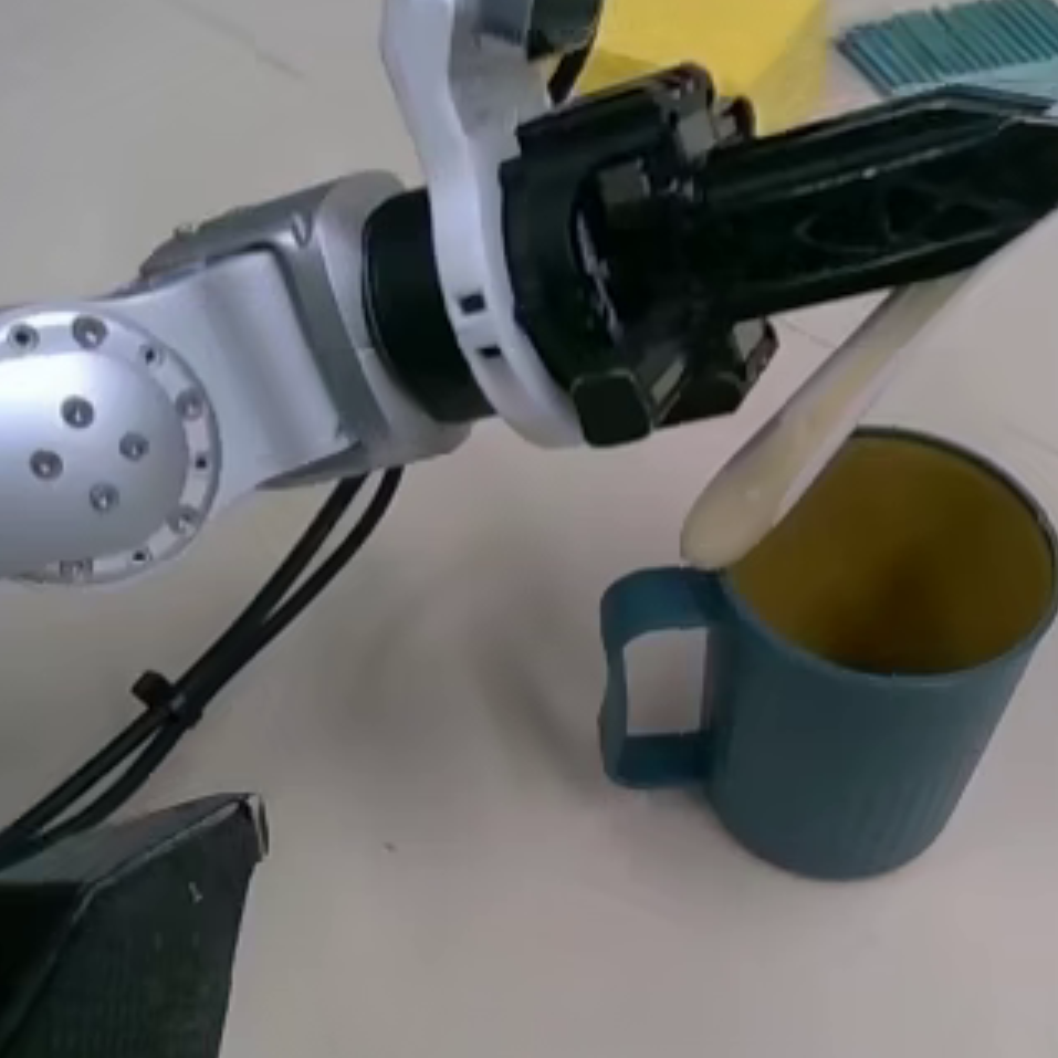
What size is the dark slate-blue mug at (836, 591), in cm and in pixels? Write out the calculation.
True size: about 11.0 cm
Edges: (718, 818), (919, 433)
Size in the image = sqrt((919 - 718)^2 + (818 - 433)^2) = 434 px
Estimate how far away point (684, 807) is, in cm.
35.9
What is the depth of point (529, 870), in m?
0.346
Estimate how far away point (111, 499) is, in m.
0.249
